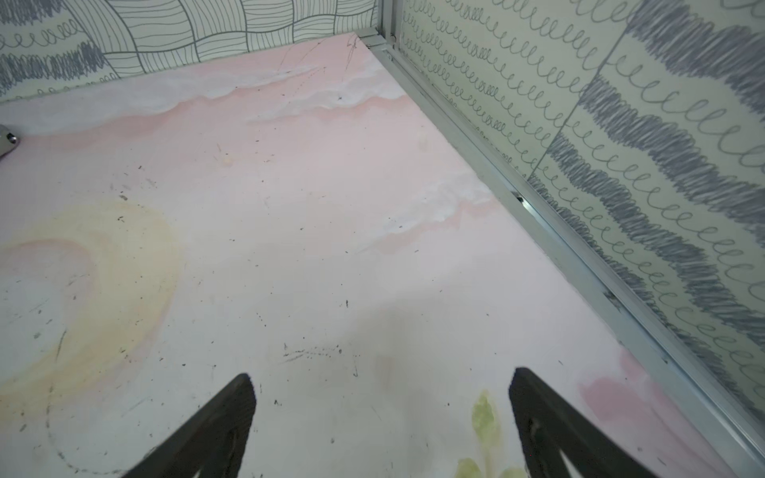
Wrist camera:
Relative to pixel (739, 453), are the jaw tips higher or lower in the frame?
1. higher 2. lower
1
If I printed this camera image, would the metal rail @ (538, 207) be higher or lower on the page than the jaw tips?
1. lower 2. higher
2
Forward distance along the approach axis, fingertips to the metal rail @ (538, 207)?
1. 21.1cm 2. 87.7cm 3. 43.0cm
1
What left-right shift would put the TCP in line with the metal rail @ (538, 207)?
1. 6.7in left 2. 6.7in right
2
